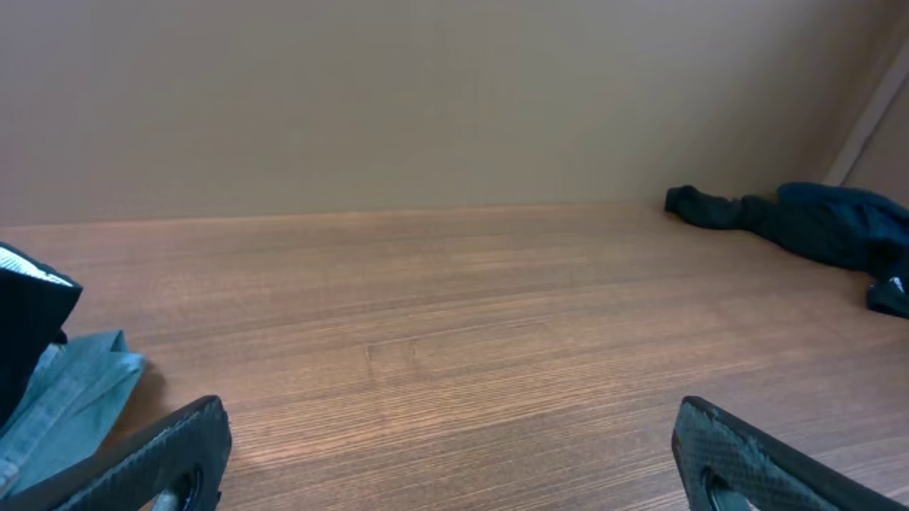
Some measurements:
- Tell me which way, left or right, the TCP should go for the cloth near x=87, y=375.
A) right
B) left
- B
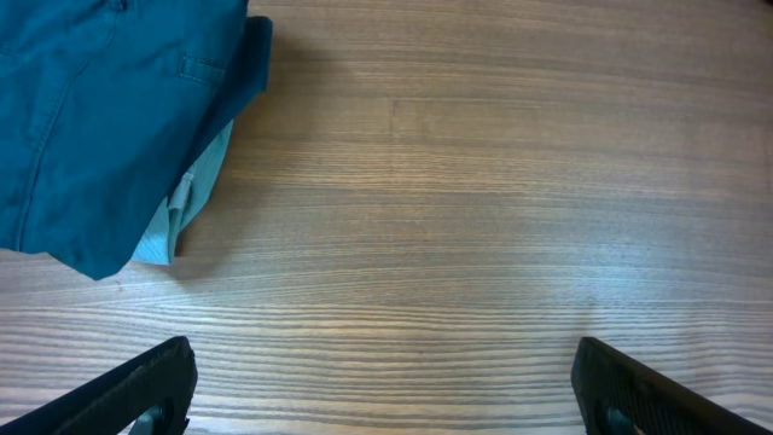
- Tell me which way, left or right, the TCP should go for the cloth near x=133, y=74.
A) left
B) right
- A
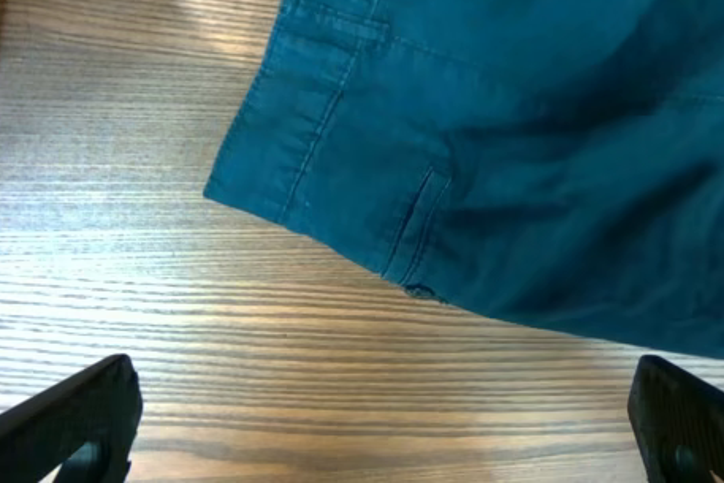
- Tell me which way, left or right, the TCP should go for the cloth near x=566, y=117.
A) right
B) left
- A
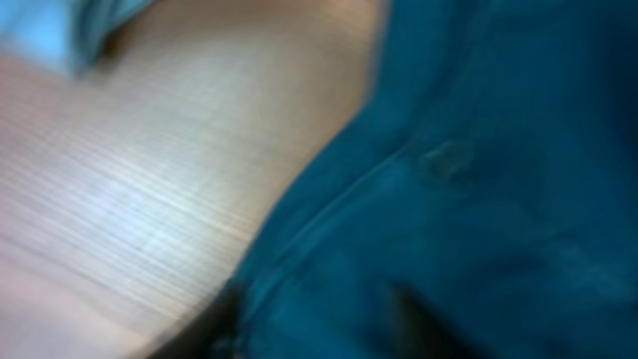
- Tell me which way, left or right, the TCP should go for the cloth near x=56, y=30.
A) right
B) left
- B
